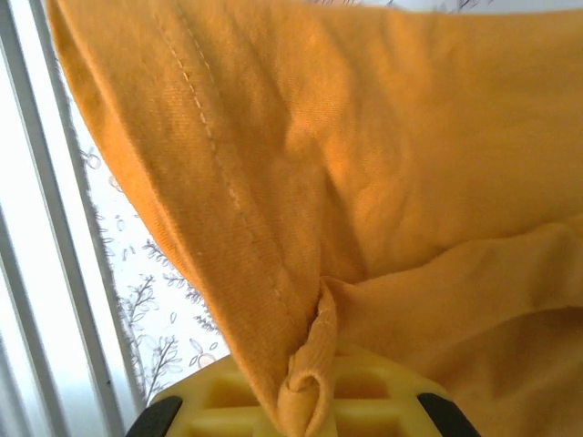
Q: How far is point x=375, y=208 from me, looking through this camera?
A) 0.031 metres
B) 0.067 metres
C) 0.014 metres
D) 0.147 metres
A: D
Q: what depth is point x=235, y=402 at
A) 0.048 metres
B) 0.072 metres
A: B
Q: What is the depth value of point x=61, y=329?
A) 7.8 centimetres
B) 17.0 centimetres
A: B
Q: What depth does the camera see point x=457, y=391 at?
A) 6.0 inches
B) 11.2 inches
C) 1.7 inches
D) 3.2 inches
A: A
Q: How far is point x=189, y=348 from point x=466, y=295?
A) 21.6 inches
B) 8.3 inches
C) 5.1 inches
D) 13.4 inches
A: C
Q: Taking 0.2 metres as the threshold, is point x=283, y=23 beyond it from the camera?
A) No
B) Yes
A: A
